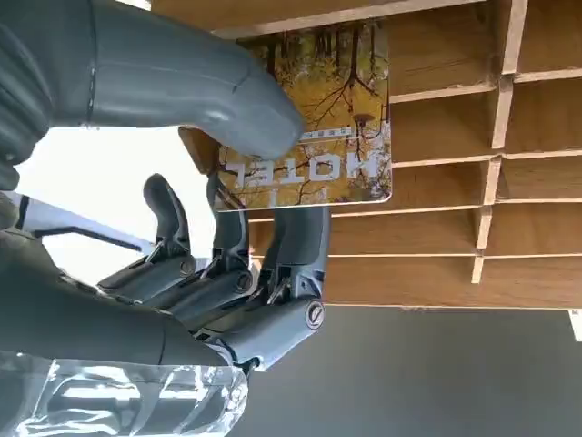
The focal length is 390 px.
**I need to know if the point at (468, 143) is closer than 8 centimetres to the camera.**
no

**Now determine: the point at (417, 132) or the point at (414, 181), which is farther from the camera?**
the point at (414, 181)

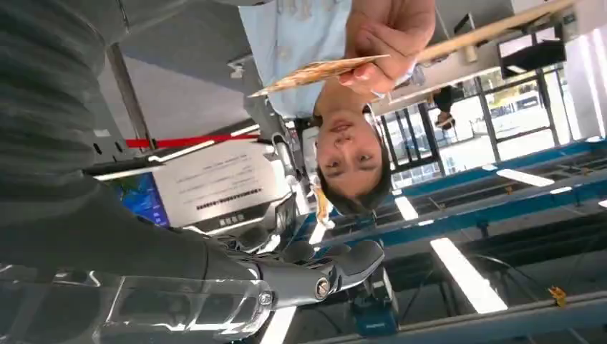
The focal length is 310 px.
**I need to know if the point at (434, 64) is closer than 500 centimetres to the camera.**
yes

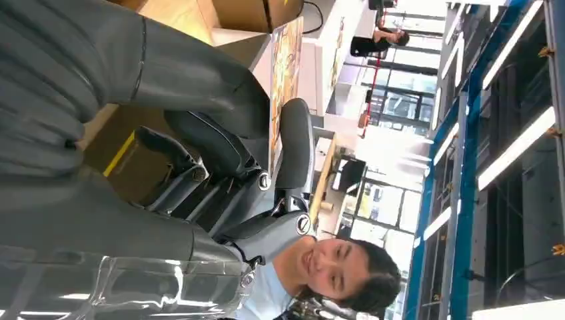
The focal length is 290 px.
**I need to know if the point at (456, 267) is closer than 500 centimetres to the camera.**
yes

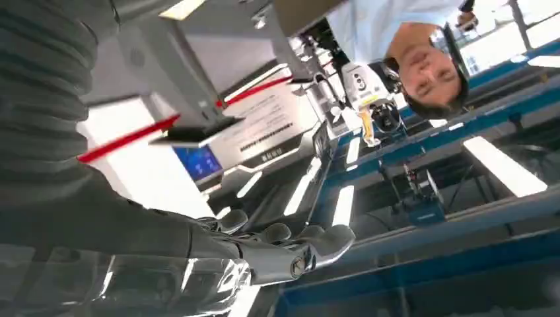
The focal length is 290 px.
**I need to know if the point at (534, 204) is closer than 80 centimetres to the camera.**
no

